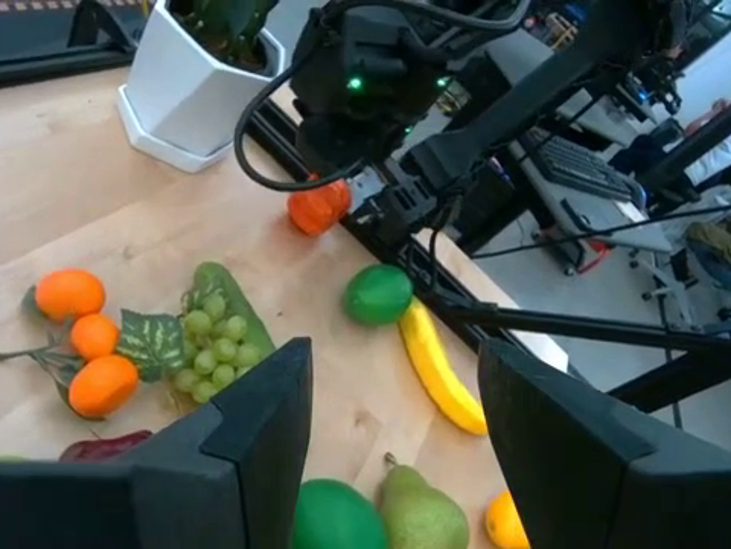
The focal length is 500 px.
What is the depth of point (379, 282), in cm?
53.1
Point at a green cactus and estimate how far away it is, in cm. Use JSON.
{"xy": [220, 29], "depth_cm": 45.6}
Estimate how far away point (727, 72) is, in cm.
392.5
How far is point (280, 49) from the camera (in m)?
0.516
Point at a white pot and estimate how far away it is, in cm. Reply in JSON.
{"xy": [186, 93], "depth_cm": 45.7}
